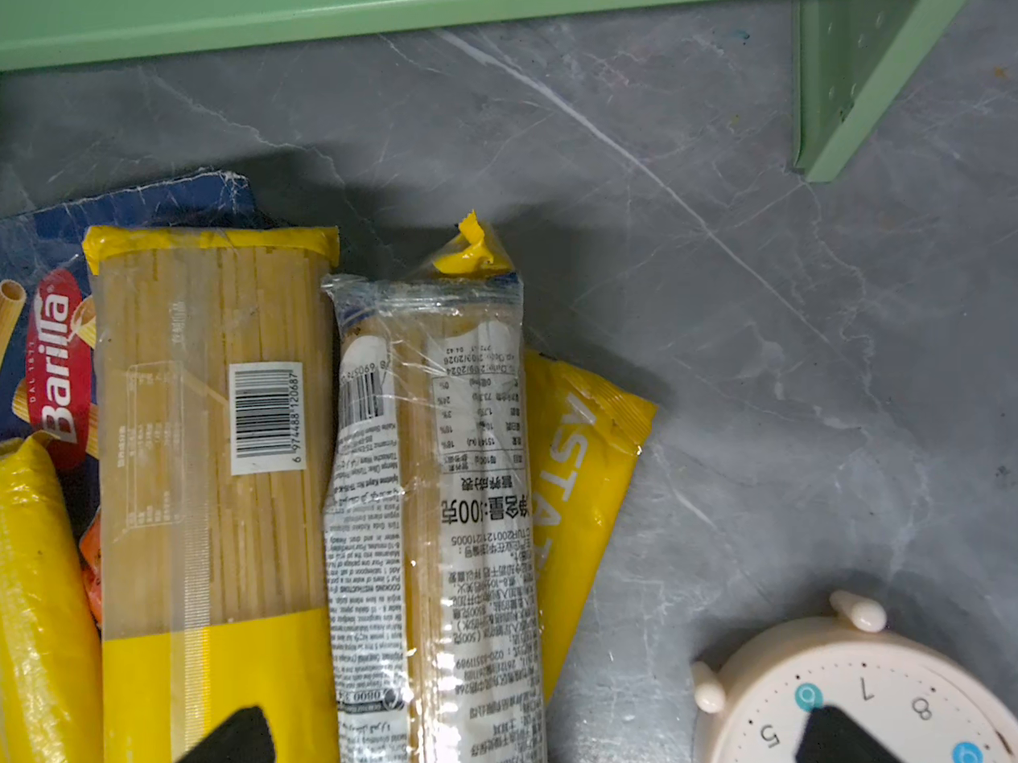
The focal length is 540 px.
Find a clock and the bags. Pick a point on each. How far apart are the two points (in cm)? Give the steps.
Clock: at (896, 670), depth ≈ 21.0 cm
Bags: at (218, 461), depth ≈ 18.9 cm
Offset across the image ≈ 26.2 cm
Depth offset = 21.0 - 18.9 = 2.1 cm
Straight-line distance = √(offset across the image² + depth offset²) = √(26.2² + 2.1²) = 26.3 cm
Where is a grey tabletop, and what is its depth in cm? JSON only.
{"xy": [978, 294], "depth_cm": 24.5}
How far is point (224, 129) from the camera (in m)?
0.316
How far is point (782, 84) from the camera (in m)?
0.268
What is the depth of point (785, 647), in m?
0.218
